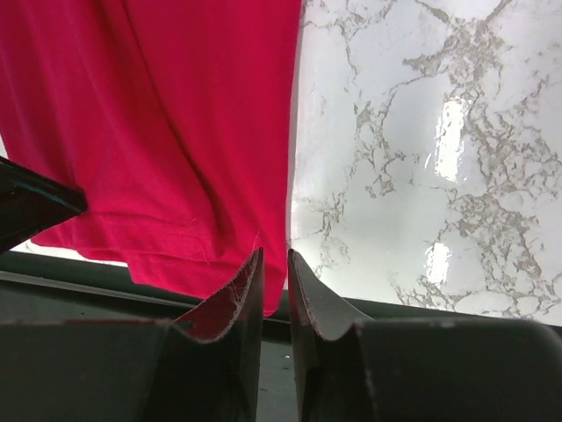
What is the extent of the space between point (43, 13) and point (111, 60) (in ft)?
0.163

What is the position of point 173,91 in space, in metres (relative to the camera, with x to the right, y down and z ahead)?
(-0.052, -0.059, 0.169)

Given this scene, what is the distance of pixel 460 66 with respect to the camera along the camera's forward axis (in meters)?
0.131

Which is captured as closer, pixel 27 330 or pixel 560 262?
pixel 27 330

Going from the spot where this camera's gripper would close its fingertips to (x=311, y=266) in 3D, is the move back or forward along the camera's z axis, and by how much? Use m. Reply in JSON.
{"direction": "forward", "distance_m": 0.031}

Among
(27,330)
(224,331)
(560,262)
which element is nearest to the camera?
(27,330)

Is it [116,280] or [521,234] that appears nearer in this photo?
[521,234]

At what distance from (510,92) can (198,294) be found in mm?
182

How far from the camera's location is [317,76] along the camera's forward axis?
0.149 metres

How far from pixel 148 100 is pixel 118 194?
5.8 centimetres

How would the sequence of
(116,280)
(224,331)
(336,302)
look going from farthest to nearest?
(116,280), (336,302), (224,331)

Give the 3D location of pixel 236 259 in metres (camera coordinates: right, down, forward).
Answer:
(-0.024, 0.026, 0.190)

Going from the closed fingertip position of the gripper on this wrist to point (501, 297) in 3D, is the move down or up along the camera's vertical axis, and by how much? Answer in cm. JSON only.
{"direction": "down", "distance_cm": 1.8}

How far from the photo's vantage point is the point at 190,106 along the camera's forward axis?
168 mm

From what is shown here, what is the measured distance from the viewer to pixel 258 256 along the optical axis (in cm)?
14.1

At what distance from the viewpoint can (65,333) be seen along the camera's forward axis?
0.034m

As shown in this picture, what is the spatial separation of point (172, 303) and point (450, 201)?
176 millimetres

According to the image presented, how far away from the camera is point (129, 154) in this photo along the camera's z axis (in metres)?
0.182

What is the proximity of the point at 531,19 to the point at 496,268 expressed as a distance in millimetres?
98

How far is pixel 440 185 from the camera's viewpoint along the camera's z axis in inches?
5.81

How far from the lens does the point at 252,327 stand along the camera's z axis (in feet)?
0.292

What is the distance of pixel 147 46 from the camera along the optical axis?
16.6cm

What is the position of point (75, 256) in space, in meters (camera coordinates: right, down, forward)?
(-0.142, 0.031, 0.237)

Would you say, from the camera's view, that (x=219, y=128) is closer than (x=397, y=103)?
No

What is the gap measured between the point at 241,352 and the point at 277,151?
0.111 m

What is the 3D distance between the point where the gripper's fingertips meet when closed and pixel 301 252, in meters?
0.033

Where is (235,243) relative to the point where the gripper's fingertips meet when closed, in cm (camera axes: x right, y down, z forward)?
(-2.2, -0.3, 3.7)
